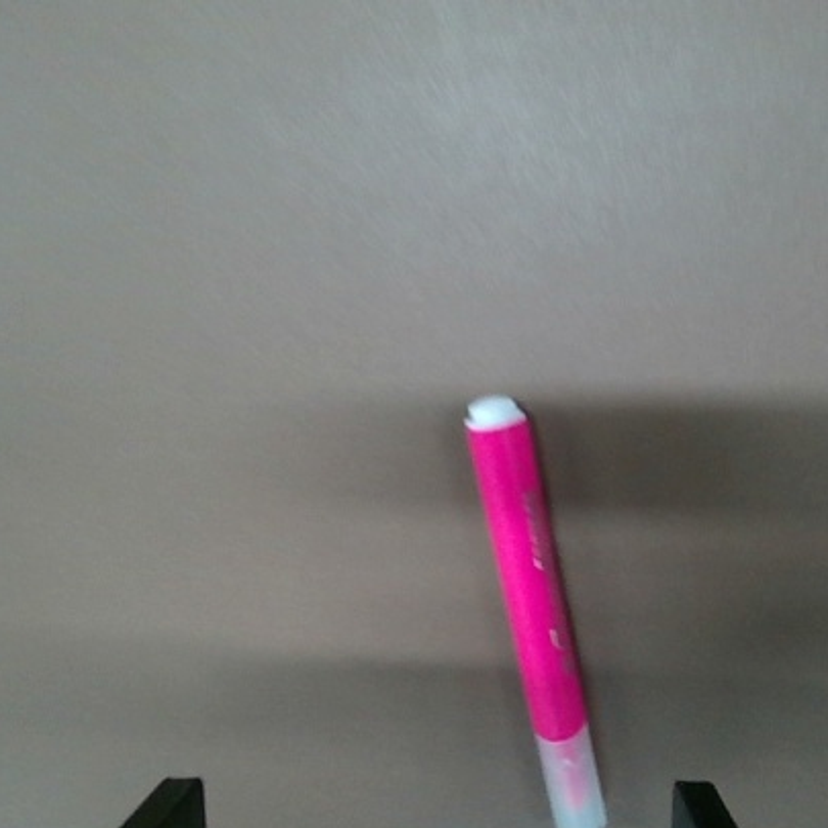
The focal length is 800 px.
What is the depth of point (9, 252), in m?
0.218
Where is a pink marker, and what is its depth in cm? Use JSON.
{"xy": [499, 438], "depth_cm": 20.2}
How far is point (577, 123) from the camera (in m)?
0.192
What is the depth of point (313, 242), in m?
0.208
